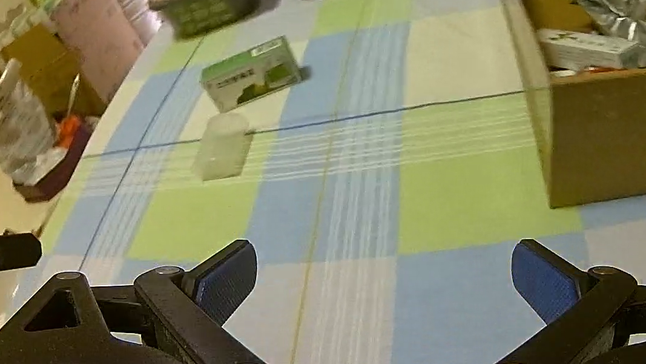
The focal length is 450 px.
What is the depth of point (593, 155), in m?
0.298
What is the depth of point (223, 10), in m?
0.709
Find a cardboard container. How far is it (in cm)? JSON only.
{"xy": [624, 133], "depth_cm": 28.0}
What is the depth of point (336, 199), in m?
0.412
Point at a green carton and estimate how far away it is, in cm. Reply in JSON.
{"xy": [247, 76], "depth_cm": 53.2}
